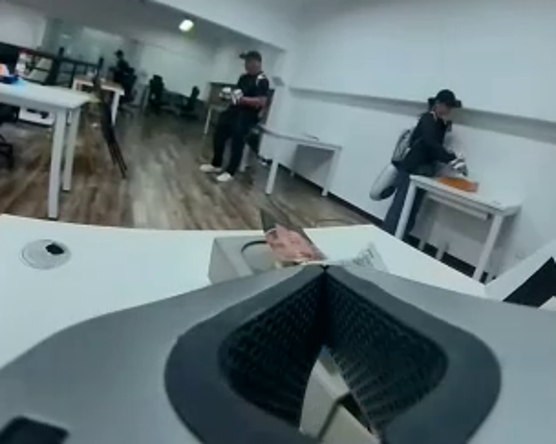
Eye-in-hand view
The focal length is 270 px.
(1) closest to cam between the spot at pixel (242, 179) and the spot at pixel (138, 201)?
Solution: the spot at pixel (138, 201)
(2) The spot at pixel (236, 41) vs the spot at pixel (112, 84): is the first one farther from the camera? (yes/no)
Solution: yes
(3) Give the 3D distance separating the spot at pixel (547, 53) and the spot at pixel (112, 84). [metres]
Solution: 5.77 m
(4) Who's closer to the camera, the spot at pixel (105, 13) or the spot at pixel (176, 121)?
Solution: the spot at pixel (105, 13)
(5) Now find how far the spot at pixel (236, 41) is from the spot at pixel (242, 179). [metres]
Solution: 3.59 m
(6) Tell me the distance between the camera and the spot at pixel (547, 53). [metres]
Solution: 1.30 m
